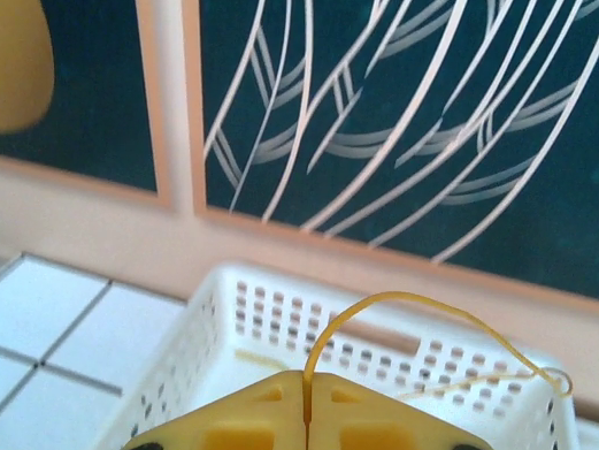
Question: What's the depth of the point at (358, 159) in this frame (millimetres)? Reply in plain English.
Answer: About 295 mm from the camera.

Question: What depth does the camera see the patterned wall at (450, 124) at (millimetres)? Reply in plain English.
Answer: Close to 267 mm.

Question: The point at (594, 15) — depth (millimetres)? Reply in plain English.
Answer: Maybe 219 mm.

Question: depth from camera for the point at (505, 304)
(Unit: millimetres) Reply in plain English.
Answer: The camera is 327 mm from the point at (505, 304).

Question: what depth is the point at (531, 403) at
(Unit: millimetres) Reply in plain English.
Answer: 305 mm, roughly.

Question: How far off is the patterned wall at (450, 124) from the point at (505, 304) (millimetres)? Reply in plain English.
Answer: Somewhere around 144 mm.

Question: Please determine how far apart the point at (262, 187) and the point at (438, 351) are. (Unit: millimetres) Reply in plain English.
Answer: Somewhere around 171 mm.

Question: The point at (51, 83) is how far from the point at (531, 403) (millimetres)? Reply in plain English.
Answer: Close to 404 mm.

